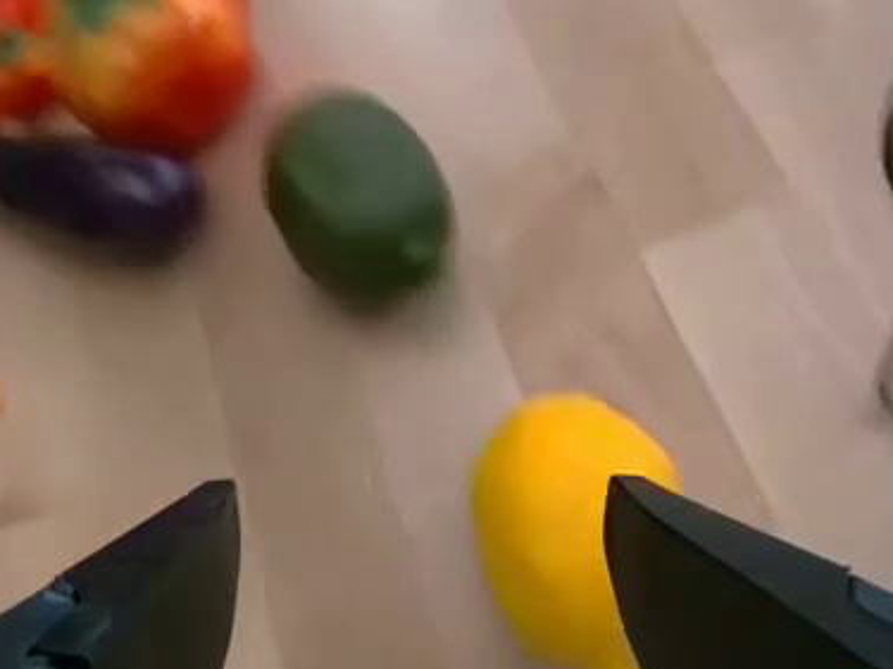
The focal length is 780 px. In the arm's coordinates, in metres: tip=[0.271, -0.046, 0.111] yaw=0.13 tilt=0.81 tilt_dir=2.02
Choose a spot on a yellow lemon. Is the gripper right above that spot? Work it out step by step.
Yellow lemon: at (565, 441)
Going straight down, the gripper lands at: (491, 602)
Offset right in the picture ≈ 0.022 m
Offset up in the picture ≈ 0.033 m
Picture right, in the arm's axes = (cos(yaw), sin(yaw)) = (cos(0.13), sin(0.13)) = (0.992, 0.130)
Picture up, in the arm's axes = (-sin(yaw), cos(yaw)) = (-0.130, 0.992)
Move = offset right × picture right + offset up × picture up = 0.022 × (0.992, 0.130) + 0.033 × (-0.130, 0.992) = (0.018, 0.036) m
Target = tip + move = (0.271, -0.046) + (0.018, 0.036) = (0.289, -0.010) m
Length of the move = √(0.018² + 0.036²) = 0.040 m
Lined up (within 0.02 m)? 0.040 ≥ 0.02, so no
